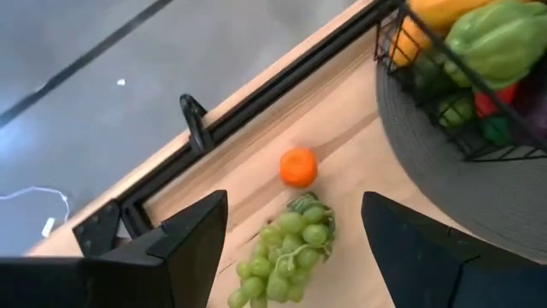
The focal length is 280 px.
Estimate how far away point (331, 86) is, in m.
0.340
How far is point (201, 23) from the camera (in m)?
1.477
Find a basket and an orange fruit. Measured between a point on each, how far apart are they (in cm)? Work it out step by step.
Basket: at (491, 133), depth ≈ 26.8 cm
Orange fruit: at (299, 162), depth ≈ 29.3 cm
Difference across the image ≈ 18.7 cm
Depth difference = 29.3 - 26.8 = 2.5 cm
Distance = sqrt(difference across the image^2 + depth difference^2) = sqrt(18.7^2 + 2.5^2) = 18.9 cm
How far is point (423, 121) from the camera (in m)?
0.310
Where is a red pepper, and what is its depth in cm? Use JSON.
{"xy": [485, 106], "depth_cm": 25.0}
